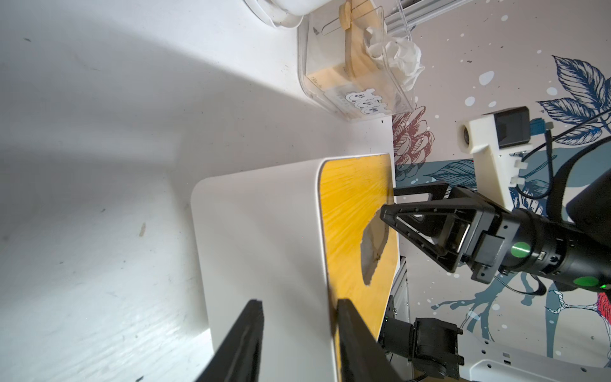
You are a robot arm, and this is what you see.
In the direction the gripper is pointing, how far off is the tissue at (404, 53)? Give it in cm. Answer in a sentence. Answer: Along the tool axis, the tissue at (404, 53) sits beyond the tool tip by 20.6 centimeters.
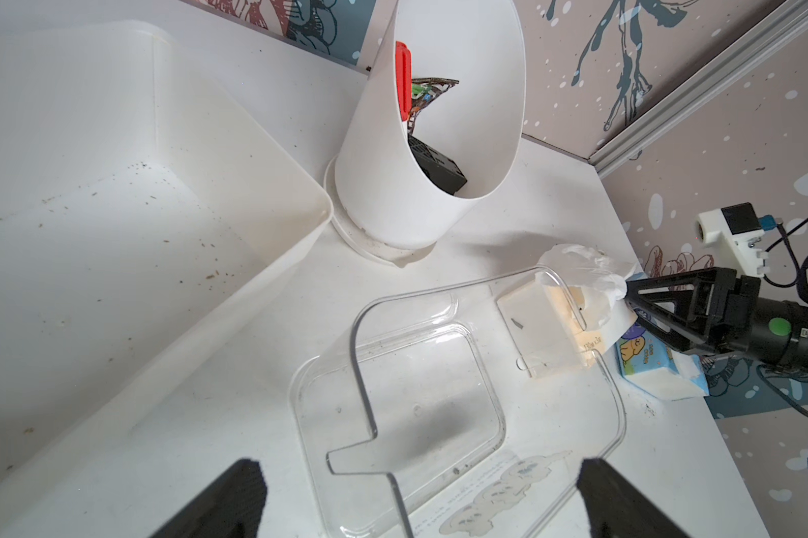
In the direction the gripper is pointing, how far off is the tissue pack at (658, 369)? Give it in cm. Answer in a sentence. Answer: Along the tool axis, the tissue pack at (658, 369) sits beyond the tool tip by 25.8 centimeters.
